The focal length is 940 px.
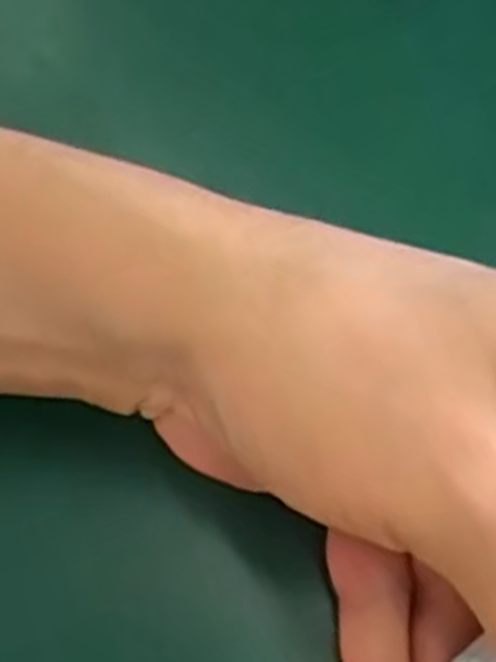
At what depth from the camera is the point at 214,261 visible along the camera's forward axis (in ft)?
0.593

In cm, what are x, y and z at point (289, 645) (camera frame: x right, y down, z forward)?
(1.1, 8.0, 24.5)

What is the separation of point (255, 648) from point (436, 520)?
9.9cm

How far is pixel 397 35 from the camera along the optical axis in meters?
0.318

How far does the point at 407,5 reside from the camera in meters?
0.319

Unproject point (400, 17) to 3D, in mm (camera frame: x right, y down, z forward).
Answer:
(53, -109, 318)

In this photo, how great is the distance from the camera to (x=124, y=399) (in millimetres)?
212

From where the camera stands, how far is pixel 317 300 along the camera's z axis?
0.175 m

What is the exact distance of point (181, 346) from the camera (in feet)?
0.604

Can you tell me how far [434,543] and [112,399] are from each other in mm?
82

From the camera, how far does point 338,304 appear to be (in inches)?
6.88

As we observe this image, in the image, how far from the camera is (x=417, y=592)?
0.226 meters

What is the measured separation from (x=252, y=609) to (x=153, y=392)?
0.077m

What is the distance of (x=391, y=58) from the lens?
0.317 metres

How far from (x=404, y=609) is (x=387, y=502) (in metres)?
0.069

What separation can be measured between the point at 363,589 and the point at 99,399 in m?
0.077

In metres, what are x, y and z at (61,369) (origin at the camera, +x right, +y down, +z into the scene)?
(-0.041, 0.008, 0.211)
